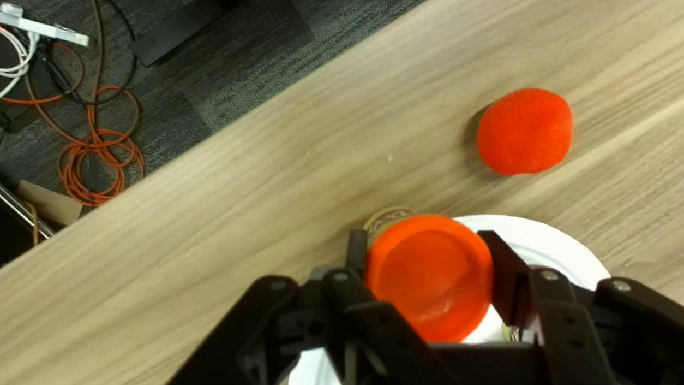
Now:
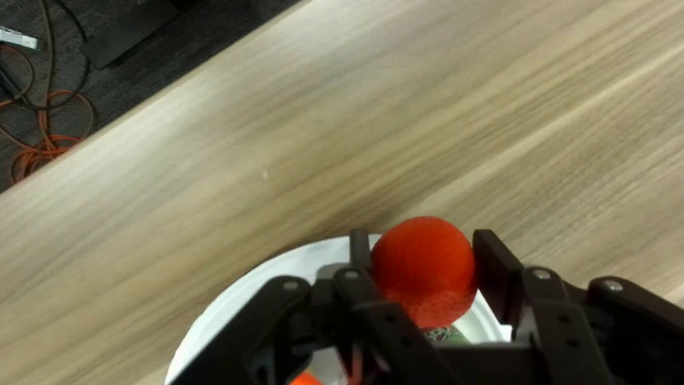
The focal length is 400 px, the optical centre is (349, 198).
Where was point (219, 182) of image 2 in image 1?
[348, 162]
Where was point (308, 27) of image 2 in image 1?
[441, 18]
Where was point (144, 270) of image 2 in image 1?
[275, 242]
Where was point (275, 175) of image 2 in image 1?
[398, 156]
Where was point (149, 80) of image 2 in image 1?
[191, 77]
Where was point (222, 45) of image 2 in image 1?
[262, 44]
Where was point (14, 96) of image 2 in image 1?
[65, 91]
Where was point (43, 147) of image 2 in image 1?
[90, 141]
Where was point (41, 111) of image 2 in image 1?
[90, 106]
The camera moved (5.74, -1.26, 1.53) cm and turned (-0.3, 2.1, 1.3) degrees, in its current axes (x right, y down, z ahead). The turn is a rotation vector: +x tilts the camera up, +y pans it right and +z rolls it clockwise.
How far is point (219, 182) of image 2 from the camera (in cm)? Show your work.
Match in image 1: (348, 162)
Lens distortion: small
Corrected for the turn = (348, 162) rotated by (0.3, -2.1, -1.3) degrees = (332, 160)
Shift in x = 332 - 219 = 113 px
Pixels from centre = 332 - 349 = -17 px
Depth = (focal length × move right - pixels from centre × move ahead) / shift = (400 × 5.74 - (-17) × 1.53) / 113 = (2296 - (-26.01)) / 113 = 2322.01 / 113 = 20.5 cm
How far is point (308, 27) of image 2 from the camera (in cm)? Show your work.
Match in image 1: (441, 18)
Lens distortion: small
Corrected for the turn = (441, 18) rotated by (0.3, -2.1, -1.3) degrees = (422, 15)
Shift in x = 422 - 308 = 114 px
Pixels from centre = 422 - 349 = 73 px
Depth = (focal length × move right - pixels from centre × move ahead) / shift = (400 × 5.74 - 73 × 1.53) / 114 = (2296 - 111.69) / 114 = 2184.31 / 114 = 19.2 cm
